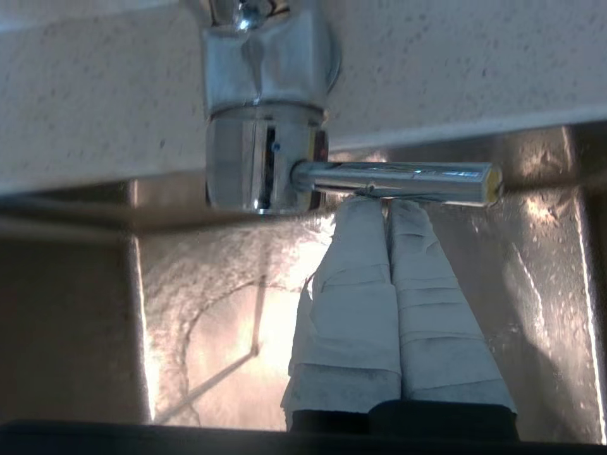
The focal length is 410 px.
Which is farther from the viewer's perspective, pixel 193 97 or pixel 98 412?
pixel 98 412

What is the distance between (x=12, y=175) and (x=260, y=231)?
0.233m

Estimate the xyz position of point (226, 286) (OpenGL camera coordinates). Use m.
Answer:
(-0.081, -0.063, -0.442)

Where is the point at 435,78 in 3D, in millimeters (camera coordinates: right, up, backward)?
(66, 74, -196)

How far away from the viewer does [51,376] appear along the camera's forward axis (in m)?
0.340

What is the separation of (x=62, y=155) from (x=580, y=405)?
0.467 metres

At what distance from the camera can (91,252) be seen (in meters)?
0.394

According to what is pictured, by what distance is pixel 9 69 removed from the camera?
0.760ft

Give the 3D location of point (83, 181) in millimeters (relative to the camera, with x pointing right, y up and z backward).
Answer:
(-115, 25, -226)

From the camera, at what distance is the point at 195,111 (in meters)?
0.212

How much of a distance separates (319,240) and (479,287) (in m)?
0.168

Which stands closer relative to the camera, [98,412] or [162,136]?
[162,136]

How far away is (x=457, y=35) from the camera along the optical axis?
194mm

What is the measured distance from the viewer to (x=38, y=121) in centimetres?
22.8

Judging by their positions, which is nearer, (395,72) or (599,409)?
(395,72)

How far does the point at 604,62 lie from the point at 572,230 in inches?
9.22

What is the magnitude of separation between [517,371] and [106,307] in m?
0.406

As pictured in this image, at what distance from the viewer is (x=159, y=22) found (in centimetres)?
21.6

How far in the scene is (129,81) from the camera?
0.219 meters

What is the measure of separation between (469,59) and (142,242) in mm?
377

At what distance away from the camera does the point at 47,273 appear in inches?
13.61
